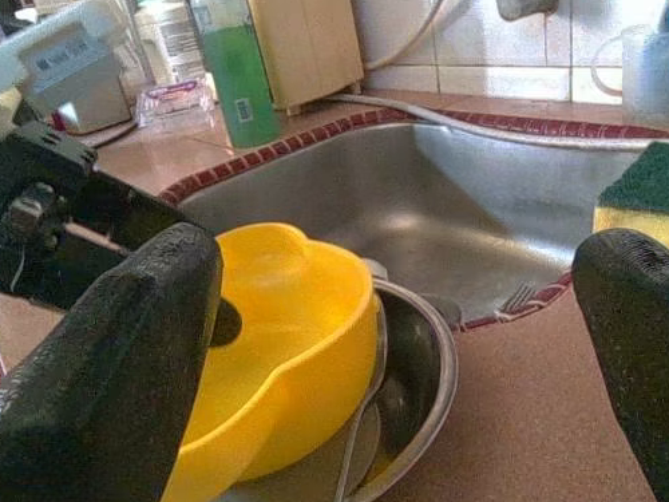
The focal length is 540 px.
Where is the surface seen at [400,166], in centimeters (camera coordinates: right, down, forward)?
(8.1, -10.4, 65.6)

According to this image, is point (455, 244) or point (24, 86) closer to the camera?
point (24, 86)

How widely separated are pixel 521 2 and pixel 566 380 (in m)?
0.399

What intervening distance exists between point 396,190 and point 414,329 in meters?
0.457

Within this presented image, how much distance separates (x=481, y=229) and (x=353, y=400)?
454mm

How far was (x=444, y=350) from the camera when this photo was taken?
0.693 feet

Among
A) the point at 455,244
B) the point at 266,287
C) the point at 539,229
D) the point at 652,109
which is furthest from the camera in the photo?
the point at 455,244

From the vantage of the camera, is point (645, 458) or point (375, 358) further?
point (375, 358)

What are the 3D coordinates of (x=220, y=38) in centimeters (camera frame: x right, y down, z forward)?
(-12.3, -22.9, 57.6)

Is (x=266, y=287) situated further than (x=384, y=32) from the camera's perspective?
No

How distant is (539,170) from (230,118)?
34.5cm

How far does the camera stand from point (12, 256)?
183 millimetres

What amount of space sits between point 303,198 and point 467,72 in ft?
0.827

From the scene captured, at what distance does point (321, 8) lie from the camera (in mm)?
676

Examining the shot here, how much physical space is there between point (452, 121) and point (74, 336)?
0.556m

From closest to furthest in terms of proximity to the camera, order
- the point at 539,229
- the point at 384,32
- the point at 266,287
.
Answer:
the point at 266,287
the point at 539,229
the point at 384,32

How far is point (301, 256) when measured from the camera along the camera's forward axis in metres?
0.248

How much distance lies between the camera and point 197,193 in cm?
56.6

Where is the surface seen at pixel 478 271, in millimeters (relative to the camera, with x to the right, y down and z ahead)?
(155, 21, 577)

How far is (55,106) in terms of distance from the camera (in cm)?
17.8

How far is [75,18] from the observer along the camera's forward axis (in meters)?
0.164

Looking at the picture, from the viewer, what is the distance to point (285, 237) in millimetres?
256

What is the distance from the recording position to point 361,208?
0.682 metres
